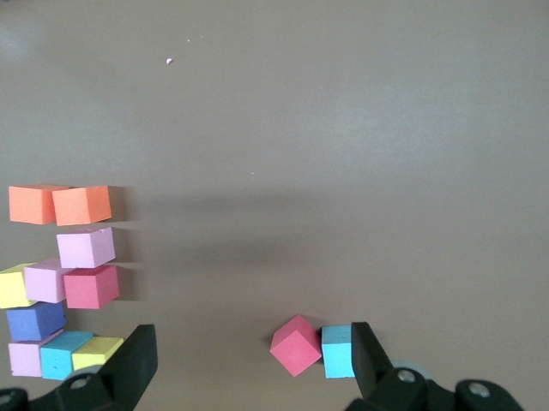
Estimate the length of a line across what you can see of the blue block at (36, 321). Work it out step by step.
Actual span ≈ 6.4 cm
Opposite edges: (33, 305), (41, 339)
Span in the image = √((41 − 33)² + (339 − 305)²) = 35 px
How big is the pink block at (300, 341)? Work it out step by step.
Actual span ≈ 7.8 cm
Opposite edges: (278, 361), (315, 330)
Span in the image = √((315 − 278)² + (361 − 330)²) = 48 px
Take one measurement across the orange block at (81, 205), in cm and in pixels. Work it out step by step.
Actual span ≈ 6.0 cm
Opposite edges: (80, 187), (84, 224)
Span in the image = √((84 − 80)² + (224 − 187)²) = 37 px
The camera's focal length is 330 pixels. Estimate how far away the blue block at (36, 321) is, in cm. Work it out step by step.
Distance from the camera = focal length × actual span / span in the image = 330 × 6.4 / 35 = 60.3 cm
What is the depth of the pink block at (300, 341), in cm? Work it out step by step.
Distance from the camera = focal length × actual span / span in the image = 330 × 7.8 / 48 = 53.6 cm
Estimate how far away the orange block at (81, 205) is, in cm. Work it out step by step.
Distance from the camera = focal length × actual span / span in the image = 330 × 6.0 / 37 = 53.5 cm
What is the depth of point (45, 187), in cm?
57.9
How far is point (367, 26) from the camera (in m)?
0.50
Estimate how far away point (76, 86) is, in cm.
57.2
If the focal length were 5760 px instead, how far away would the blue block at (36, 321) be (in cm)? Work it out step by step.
Distance from the camera = focal length × actual span / span in the image = 5760 × 6.4 / 35 = 1053.3 cm
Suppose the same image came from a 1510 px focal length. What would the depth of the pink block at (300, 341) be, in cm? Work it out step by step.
Distance from the camera = focal length × actual span / span in the image = 1510 × 7.8 / 48 = 245.4 cm
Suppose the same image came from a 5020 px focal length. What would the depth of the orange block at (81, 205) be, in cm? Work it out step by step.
Distance from the camera = focal length × actual span / span in the image = 5020 × 6.0 / 37 = 814.1 cm
